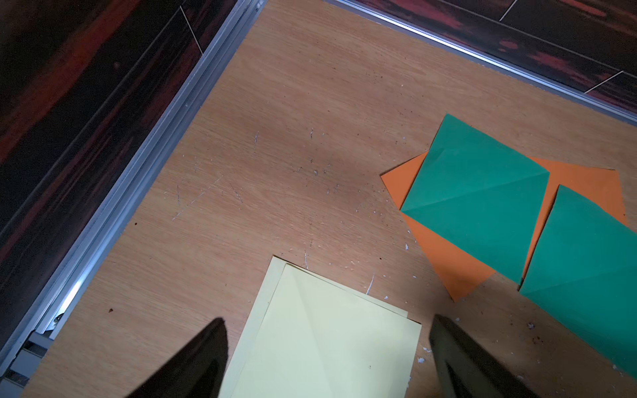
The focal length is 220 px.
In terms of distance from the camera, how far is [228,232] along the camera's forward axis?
308 mm

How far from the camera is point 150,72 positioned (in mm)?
345

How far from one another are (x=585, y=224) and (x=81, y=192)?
754mm

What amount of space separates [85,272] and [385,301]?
0.39 meters

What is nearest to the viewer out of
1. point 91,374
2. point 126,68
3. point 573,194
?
point 91,374

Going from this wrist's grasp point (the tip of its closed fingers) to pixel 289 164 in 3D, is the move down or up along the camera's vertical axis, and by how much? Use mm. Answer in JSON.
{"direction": "up", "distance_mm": 103}

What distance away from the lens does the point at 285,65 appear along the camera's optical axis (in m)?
0.39

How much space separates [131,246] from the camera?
0.971 feet

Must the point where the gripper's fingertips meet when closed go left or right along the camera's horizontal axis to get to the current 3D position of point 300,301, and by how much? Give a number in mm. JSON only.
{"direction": "left", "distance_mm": 34}

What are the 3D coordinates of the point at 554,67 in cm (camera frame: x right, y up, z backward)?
(42.8, 23.6, -41.9)

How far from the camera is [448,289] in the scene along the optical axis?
30.7 cm

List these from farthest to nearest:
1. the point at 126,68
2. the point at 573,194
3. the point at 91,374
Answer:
the point at 573,194
the point at 126,68
the point at 91,374

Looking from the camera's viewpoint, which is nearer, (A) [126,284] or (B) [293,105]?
(A) [126,284]

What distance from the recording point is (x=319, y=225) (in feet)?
1.05

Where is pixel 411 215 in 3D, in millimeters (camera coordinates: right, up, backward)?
(125, -19, -330)

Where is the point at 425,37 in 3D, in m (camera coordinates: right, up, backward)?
(0.189, 0.293, -0.427)

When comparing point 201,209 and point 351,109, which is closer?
point 201,209

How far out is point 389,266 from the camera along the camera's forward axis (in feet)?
1.02

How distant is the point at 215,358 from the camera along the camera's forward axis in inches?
3.39

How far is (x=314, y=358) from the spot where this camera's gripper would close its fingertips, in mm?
224

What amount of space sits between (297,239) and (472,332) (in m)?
0.26

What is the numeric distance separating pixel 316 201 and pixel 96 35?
334 mm

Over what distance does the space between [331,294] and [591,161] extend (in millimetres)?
487

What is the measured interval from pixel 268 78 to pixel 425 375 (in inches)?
18.35

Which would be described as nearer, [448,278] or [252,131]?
[448,278]

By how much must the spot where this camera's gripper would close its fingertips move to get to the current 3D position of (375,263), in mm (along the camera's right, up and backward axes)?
(68, -31, -215)

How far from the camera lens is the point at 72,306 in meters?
0.28
